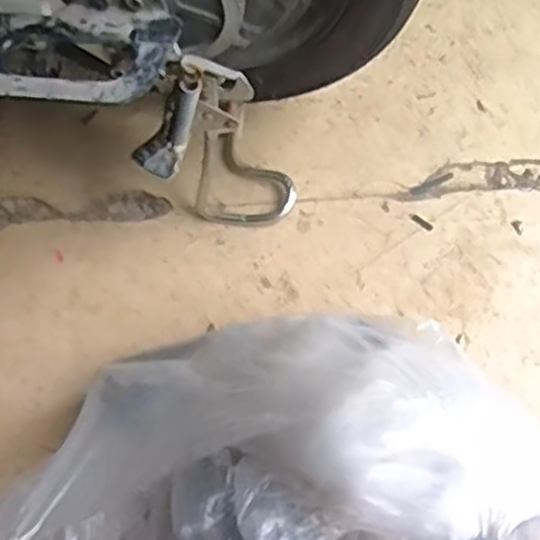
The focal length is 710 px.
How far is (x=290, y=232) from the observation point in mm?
674

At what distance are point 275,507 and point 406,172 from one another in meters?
0.384

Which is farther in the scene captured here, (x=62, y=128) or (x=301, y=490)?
(x=62, y=128)

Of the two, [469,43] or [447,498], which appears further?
[469,43]

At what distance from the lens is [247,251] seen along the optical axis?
2.216 ft

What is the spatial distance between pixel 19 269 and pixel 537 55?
547 millimetres

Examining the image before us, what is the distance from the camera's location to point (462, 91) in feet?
2.322

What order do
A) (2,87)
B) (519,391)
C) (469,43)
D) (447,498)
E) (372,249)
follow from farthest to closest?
(469,43) > (372,249) > (519,391) > (2,87) > (447,498)

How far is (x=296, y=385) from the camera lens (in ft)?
1.362

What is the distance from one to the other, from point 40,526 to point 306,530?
14.4 centimetres

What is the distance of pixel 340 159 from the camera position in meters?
0.701

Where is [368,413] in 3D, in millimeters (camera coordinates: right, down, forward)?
(52, 75, 365)

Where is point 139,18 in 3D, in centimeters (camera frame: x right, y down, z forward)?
(-8.0, -15.6, 47.3)

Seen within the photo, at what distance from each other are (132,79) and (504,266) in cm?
36.3

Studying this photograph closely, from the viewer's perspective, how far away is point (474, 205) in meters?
0.660

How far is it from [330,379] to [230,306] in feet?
0.856

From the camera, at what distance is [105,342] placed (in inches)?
25.76

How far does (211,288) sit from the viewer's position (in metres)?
0.649

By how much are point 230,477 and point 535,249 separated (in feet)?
1.206

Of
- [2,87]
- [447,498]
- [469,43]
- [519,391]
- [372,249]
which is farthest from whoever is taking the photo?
[469,43]

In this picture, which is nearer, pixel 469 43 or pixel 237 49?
pixel 237 49

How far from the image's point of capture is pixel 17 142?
75.3cm

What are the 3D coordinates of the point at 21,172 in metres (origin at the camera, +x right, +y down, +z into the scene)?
(-0.243, -0.094, 0.742)
